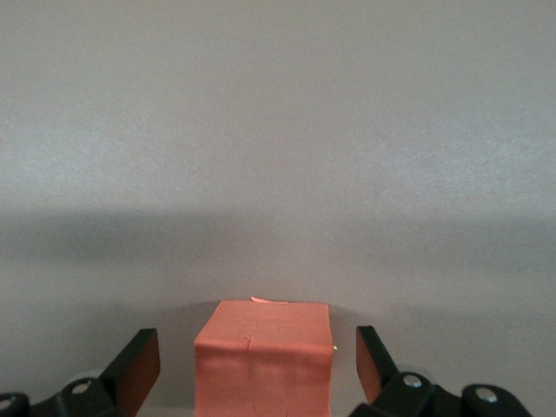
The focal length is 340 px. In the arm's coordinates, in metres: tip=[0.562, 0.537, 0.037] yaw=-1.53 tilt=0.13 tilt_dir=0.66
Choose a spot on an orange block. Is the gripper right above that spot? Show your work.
Orange block: at (262, 356)
Going straight down, the gripper lands at: (258, 332)
Offset right in the picture ≈ 0.005 m
Offset up in the picture ≈ -0.003 m
Picture right, in the arm's axes = (cos(yaw), sin(yaw)) = (cos(-1.53), sin(-1.53)) = (0.041, -0.999)
Picture up, in the arm's axes = (-sin(yaw), cos(yaw)) = (0.999, 0.041)
Move = offset right × picture right + offset up × picture up = 0.005 × (0.041, -0.999) + (-0.003) × (0.999, 0.041) = (-0.003, -0.005) m
Target = tip + move = (0.562, 0.537) + (-0.003, -0.005) = (0.559, 0.532) m
Length of the move = √((-0.003)² + (-0.005)²) = 0.006 m
Lined up (within 0.02 m)? 0.006 < 0.02, so yes
